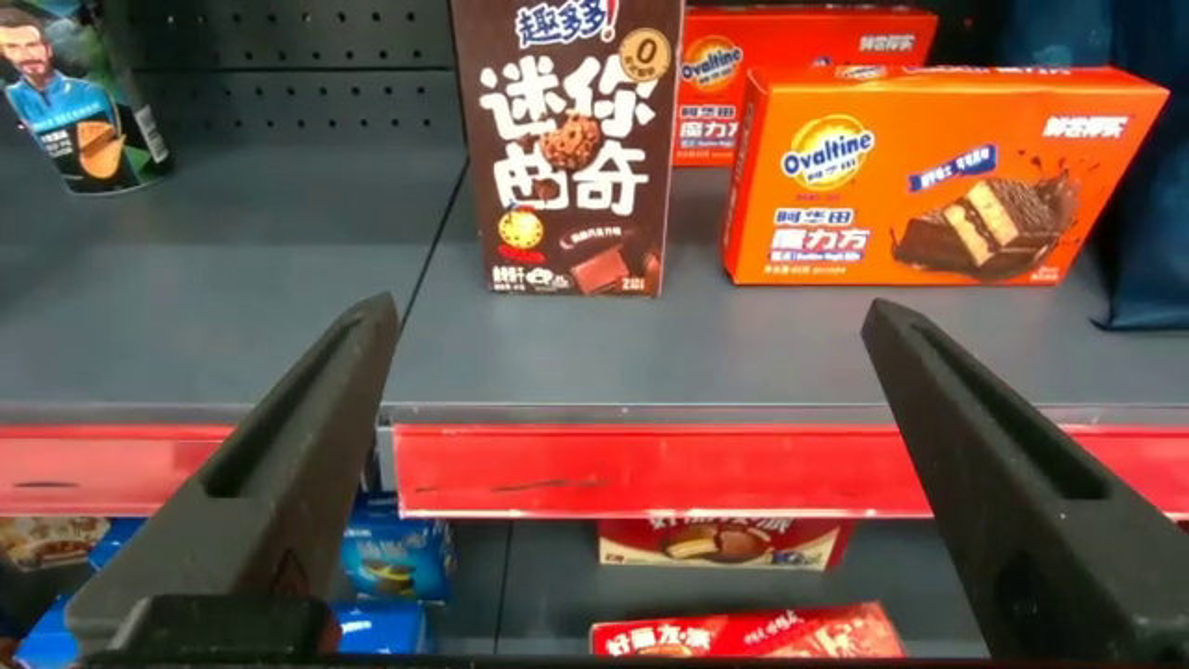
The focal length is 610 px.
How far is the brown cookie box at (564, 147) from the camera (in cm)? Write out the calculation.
Physical span ≈ 8.6 cm
Opposite edges: (469, 147), (669, 147)
Span in the image = 669 - 469 = 200 px
Distance from the camera = focal length × physical span / span in the image = 610 × 8.6 / 200 = 26.2 cm
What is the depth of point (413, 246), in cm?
35.0
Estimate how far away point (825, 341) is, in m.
0.284
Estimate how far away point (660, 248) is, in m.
0.291
